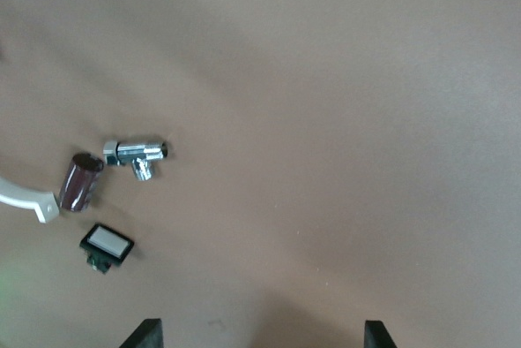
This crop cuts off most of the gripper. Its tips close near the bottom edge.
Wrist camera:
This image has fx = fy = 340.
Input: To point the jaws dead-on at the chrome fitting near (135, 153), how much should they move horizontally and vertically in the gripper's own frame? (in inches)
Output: left 5.3 inches; up 4.0 inches
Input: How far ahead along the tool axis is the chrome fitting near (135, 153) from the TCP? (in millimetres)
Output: approx. 175 millimetres
